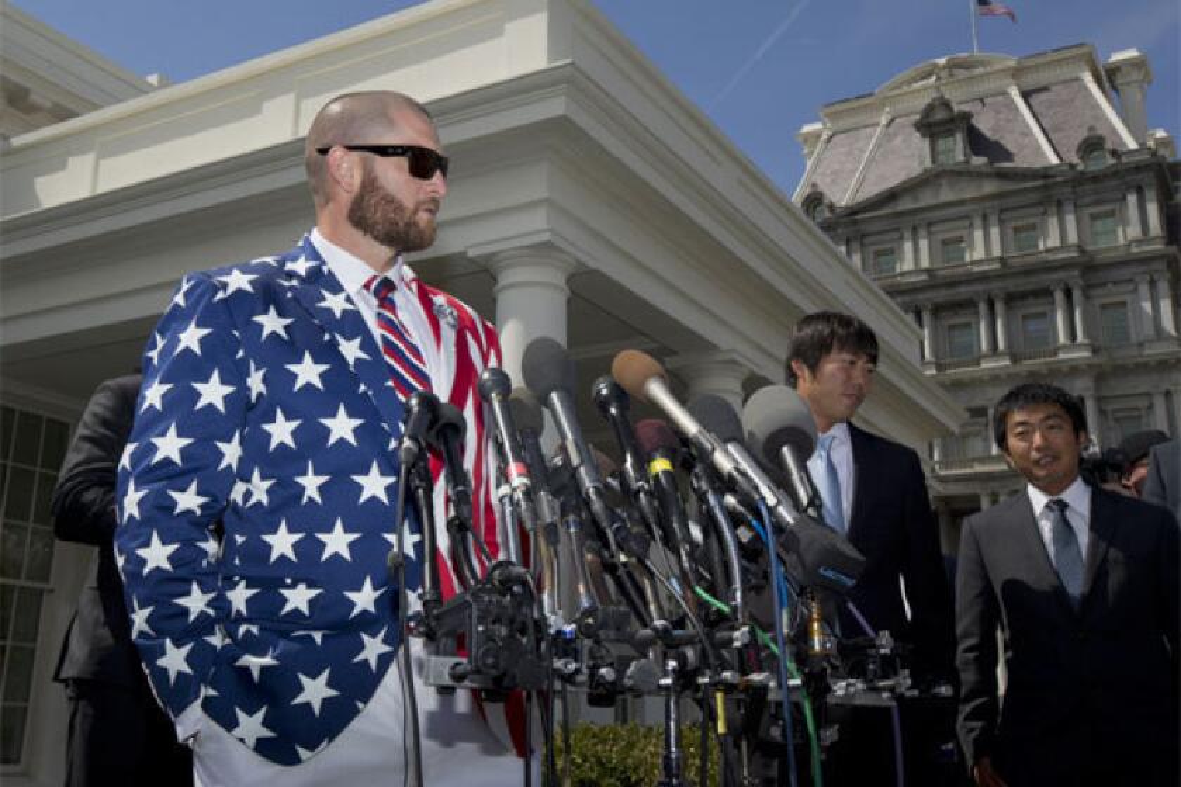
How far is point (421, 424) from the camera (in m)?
2.260
